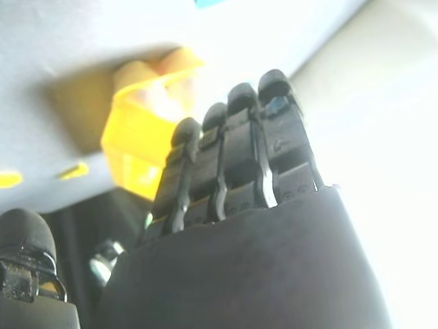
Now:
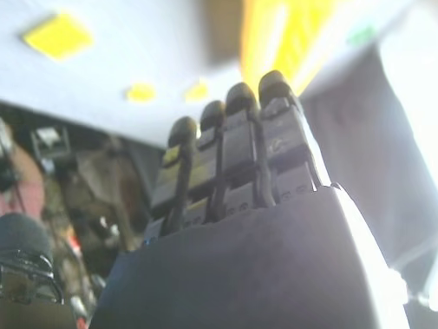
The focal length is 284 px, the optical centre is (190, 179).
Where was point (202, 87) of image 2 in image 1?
[79, 167]
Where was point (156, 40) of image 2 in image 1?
[20, 143]
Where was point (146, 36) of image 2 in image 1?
[6, 141]
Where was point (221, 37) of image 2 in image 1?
[95, 135]
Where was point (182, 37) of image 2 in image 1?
[51, 138]
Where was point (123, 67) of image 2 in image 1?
out of view
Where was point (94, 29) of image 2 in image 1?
out of view
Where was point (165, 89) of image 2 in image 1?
[35, 174]
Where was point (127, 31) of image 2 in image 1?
out of view
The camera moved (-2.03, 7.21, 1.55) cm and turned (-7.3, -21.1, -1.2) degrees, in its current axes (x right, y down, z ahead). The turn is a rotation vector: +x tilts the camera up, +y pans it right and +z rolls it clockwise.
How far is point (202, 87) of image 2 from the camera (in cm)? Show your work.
In image 1: (79, 167)
Lens distortion: small
With the camera's turn undone = (79, 167) rotated by (7.3, 21.1, 1.2) degrees = (189, 131)
Parallax in y = 131 - 87 = 44 px
Pixels from centre = 131 - 179 = -48 px
Depth = (focal length * move down - pixels from centre * move ahead) / parallax = (284 * 7.21 - (-48) * 1.55) / 44 = (2047.64 - (-74.4)) / 44 = 2122.04 / 44 = 48.2 cm
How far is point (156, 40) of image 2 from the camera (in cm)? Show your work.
In image 1: (20, 143)
Lens distortion: small
With the camera's turn undone = (20, 143) rotated by (7.3, 21.1, 1.2) degrees = (140, 110)
Parallax in y = 110 - 40 = 70 px
Pixels from centre = 110 - 179 = -69 px
Depth = (focal length * move down - pixels from centre * move ahead) / parallax = (284 * 7.21 - (-69) * 1.55) / 70 = (2047.64 - (-106.95)) / 70 = 2154.59 / 70 = 30.8 cm
